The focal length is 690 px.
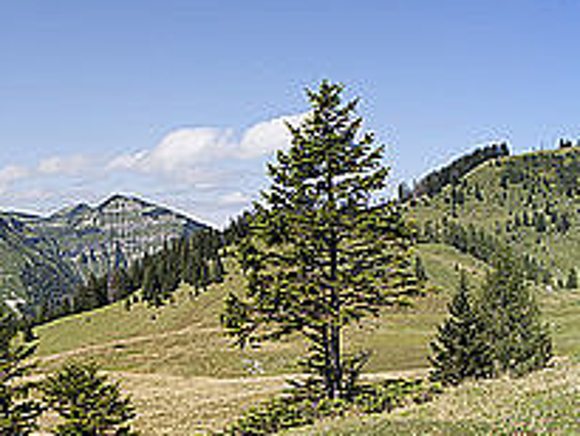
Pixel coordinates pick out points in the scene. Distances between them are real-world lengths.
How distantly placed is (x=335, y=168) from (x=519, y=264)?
2766cm

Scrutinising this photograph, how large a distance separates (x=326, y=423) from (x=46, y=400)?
15.1 m

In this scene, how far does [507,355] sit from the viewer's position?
4447 centimetres

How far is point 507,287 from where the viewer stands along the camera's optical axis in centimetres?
4815

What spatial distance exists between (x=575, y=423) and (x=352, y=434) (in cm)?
587

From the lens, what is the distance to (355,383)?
30635 millimetres

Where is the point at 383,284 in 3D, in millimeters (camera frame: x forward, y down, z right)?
(27472, 2659, 3528)

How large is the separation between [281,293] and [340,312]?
2.44 metres

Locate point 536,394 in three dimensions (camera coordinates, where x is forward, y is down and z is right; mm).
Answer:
(23976, 6027, 8189)

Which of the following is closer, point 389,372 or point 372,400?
point 372,400

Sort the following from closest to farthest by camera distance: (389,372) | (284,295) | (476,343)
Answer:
(284,295) → (476,343) → (389,372)

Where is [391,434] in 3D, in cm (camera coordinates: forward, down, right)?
(1819, 570, 259)

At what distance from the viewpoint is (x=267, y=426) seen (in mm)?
27984

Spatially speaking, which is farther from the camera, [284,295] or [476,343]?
[476,343]

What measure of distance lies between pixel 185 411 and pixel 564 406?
154 feet

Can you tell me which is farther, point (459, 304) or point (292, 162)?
point (459, 304)

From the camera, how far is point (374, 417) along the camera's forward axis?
22.7 metres

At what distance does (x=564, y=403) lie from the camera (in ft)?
70.6

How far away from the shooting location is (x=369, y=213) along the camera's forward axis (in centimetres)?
2772

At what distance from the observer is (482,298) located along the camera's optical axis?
4747cm

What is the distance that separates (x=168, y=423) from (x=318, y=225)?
36234 millimetres

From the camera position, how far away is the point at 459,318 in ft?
153

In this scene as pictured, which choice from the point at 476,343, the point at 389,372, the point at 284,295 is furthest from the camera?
the point at 389,372
